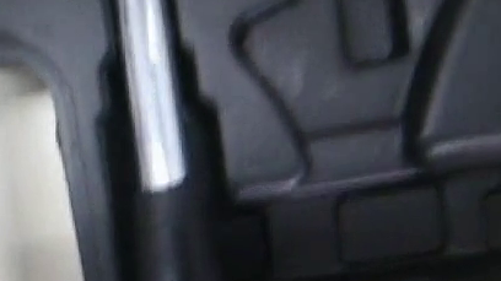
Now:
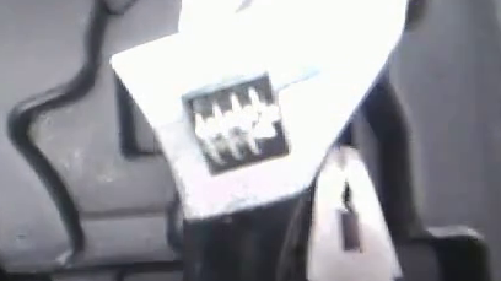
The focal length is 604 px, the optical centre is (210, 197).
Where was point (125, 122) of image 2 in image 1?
[342, 28]
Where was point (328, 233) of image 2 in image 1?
out of view
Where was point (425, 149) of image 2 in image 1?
out of view
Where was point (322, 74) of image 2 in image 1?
out of view
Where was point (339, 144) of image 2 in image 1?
out of view
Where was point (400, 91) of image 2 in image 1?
out of view
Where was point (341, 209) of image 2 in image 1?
out of view
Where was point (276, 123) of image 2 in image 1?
out of view
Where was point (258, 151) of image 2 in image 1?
out of view
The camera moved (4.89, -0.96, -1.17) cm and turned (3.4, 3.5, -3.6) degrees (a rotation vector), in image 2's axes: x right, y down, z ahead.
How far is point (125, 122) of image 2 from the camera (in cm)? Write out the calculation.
Same point in image 1: (342, 28)
Lens distortion: small
Without the rotation = (342, 28) rotated by (-3.4, -3.5, 3.6) degrees = (311, 75)
Disparity in x = 311 − 125 = 186 px
Pixels from centre = 311 − 210 = 101 px
Depth = (focal length × move right − pixels from centre × move ahead) / disparity = (604 × 4.89 − 101 × (-1.17)) / 186 = (2953.56 − (-118.17)) / 186 = 3071.73 / 186 = 16.5 cm
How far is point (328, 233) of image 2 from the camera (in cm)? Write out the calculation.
Same point in image 1: out of view, so can't triangulate
Depth by eye ≈ 16.4 cm
